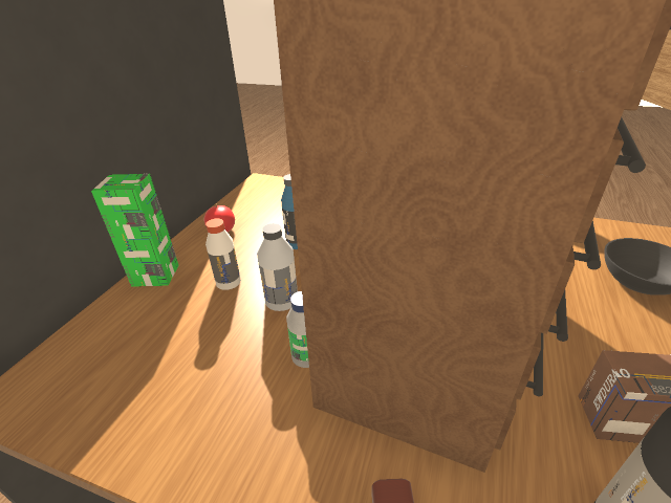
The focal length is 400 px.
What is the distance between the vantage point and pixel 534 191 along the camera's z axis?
0.268m

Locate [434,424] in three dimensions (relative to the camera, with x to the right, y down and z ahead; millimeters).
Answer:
(113, 197, 450)

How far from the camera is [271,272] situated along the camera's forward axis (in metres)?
0.644

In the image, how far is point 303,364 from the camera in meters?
0.586

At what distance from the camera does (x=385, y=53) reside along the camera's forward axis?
0.259 meters

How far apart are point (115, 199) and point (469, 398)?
60.3cm

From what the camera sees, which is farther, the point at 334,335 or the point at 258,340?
the point at 258,340

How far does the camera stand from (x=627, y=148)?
33.5cm

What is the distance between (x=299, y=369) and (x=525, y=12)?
0.507m

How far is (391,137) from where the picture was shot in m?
0.288

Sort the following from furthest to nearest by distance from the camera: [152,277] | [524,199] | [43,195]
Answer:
[152,277]
[43,195]
[524,199]

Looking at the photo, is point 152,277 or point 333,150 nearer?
point 333,150

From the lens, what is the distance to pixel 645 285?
66.3 cm

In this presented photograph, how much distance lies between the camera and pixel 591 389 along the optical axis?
50.6 centimetres

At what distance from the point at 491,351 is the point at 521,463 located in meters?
0.210

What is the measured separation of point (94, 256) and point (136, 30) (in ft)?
1.392

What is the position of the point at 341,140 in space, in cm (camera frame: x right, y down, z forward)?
(0.4, -8.5, 30.5)
